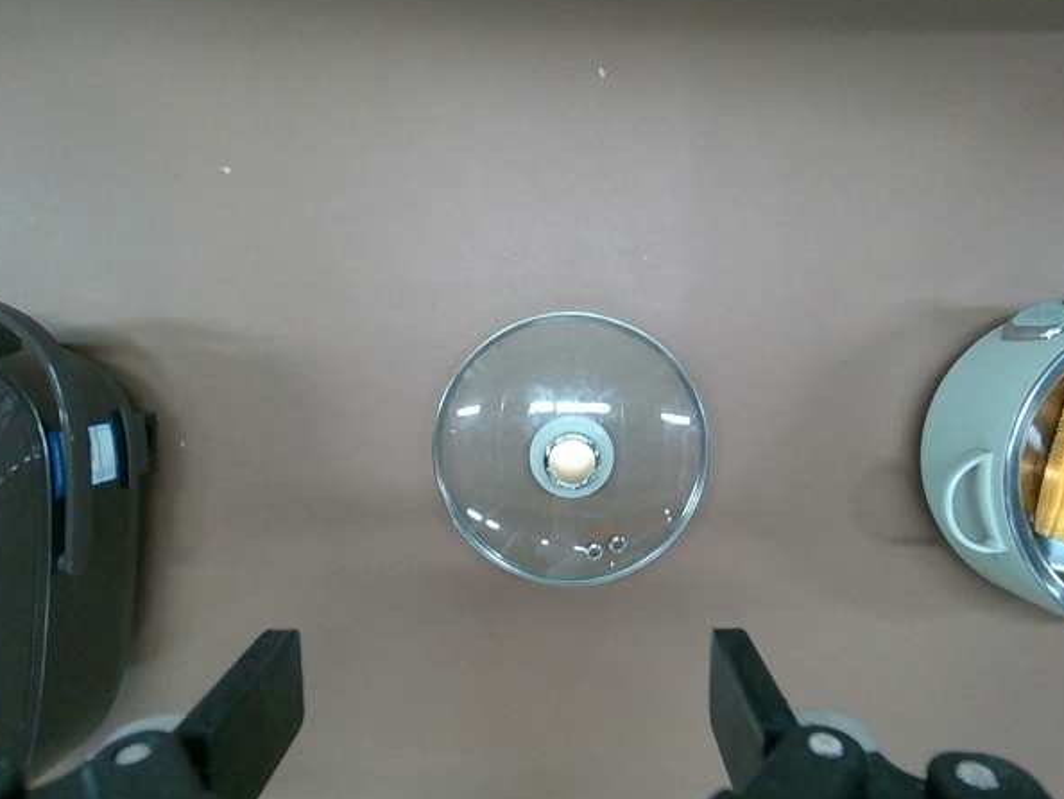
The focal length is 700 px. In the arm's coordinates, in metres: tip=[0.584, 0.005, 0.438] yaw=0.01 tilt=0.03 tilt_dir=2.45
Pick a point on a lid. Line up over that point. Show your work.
Lid: at (572, 420)
Spot straight below the gripper: (554, 422)
Offset right in the image ≈ 0.016 m
Offset up in the image ≈ 0.002 m
Image right, in the arm's axes = (cos(yaw), sin(yaw)) = (cos(0.01), sin(0.01)) = (1.000, 0.010)
Image up, in the arm's axes = (-sin(yaw), cos(yaw)) = (-0.010, 1.000)
Move = offset right · image right + offset up · image up = 0.016 · (1.000, 0.010) + 0.002 · (-0.010, 1.000) = (0.016, 0.002) m
New position = tip + move = (0.584, 0.005) + (0.016, 0.002) = (0.600, 0.007) m
Distance to move = √(0.016² + 0.002²) = 0.016 m
Lined up to begin with (within 0.02 m)? 0.016 < 0.02, so yes
